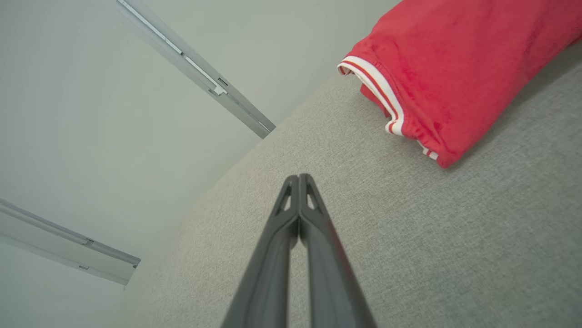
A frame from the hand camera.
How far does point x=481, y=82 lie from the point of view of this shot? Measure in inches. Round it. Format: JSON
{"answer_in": 6}

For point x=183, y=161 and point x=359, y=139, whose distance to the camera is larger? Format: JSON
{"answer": "point x=183, y=161"}

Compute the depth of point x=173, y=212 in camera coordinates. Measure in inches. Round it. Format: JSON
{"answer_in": 40}

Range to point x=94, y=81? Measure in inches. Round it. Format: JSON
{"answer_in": 27}

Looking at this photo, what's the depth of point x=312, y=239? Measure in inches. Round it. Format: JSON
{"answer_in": 3}

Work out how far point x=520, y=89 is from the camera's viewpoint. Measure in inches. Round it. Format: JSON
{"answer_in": 6}

